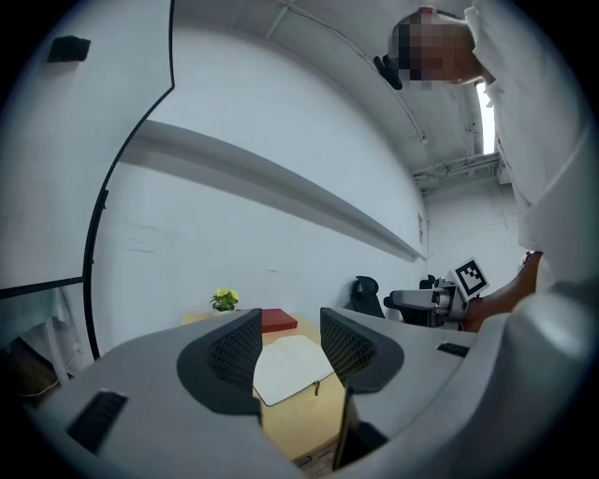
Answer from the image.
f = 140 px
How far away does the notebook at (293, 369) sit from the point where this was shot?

Maybe 315 millimeters.

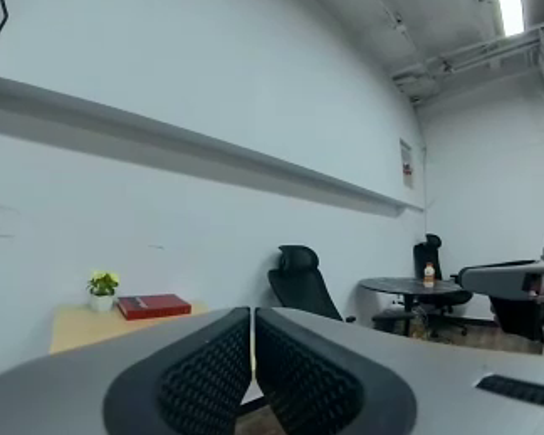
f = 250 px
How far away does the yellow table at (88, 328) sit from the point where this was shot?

Maybe 647 millimeters.

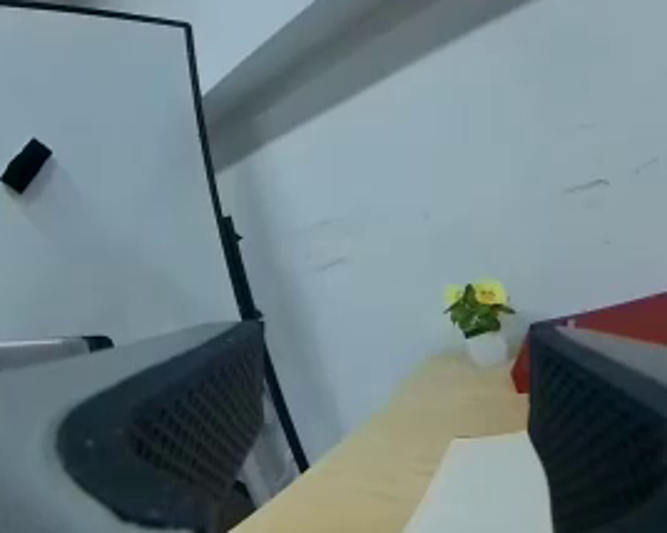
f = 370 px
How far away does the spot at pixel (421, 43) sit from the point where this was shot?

Maybe 638 millimeters.

